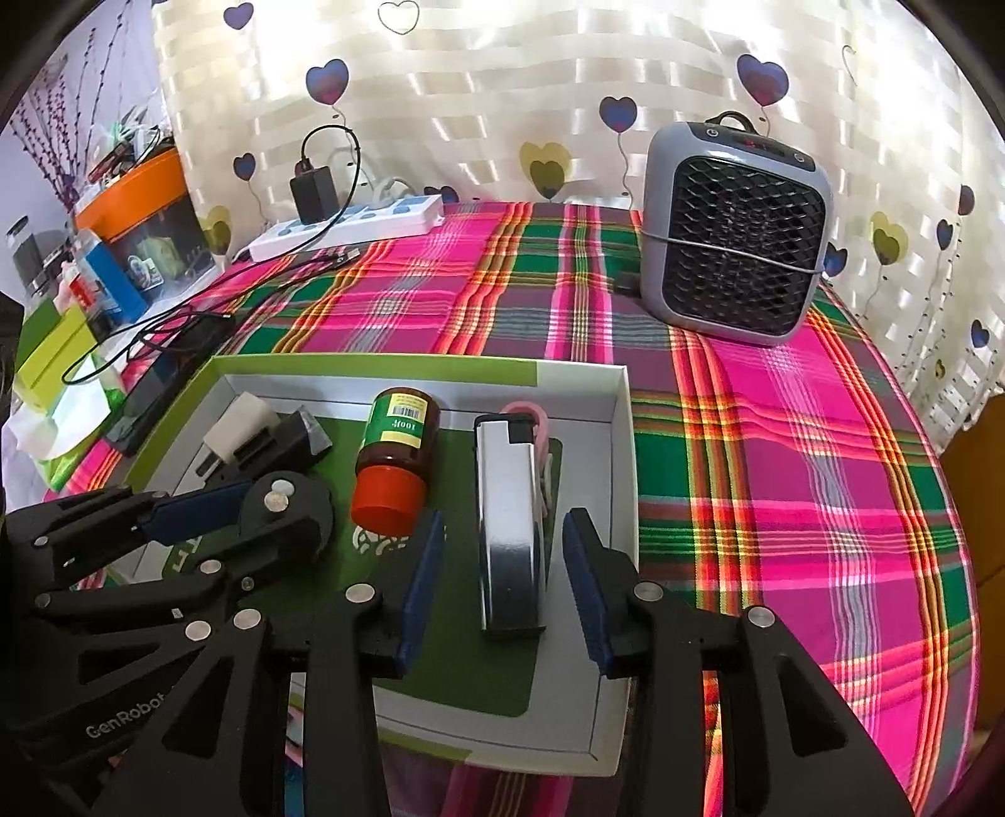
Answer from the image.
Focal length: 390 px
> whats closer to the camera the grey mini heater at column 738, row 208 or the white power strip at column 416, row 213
grey mini heater
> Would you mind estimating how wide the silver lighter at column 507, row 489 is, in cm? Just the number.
2.1
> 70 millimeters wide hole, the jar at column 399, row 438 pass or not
yes
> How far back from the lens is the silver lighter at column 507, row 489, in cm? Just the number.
12.9
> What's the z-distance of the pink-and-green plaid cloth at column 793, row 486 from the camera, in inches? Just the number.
5.6
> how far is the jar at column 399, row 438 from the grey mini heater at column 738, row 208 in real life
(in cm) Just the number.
20.1
